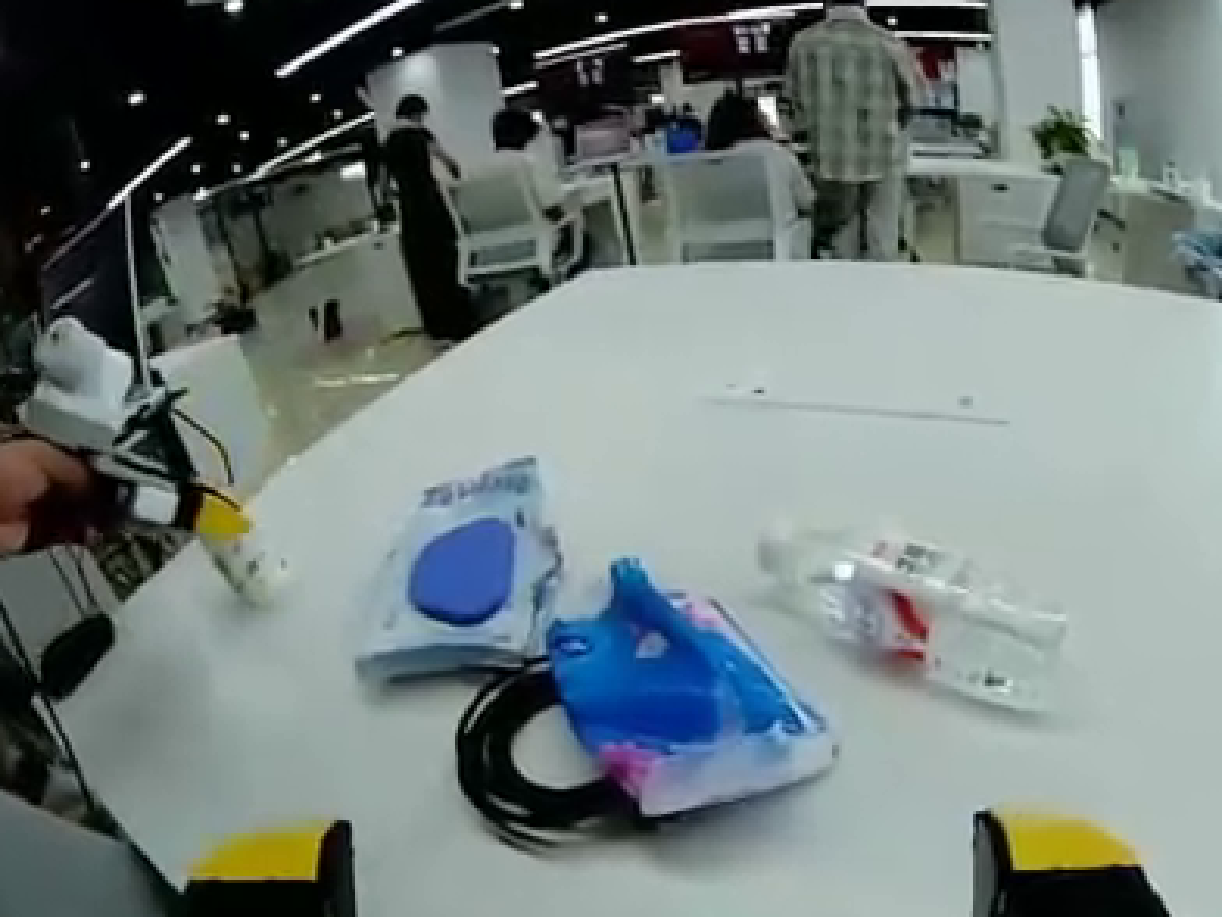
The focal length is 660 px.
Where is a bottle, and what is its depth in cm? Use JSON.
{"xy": [914, 603], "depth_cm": 29.1}
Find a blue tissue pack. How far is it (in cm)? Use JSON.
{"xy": [466, 587], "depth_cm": 40.5}
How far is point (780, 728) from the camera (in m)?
0.245
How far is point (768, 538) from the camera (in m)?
0.362
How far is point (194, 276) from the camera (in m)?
4.534
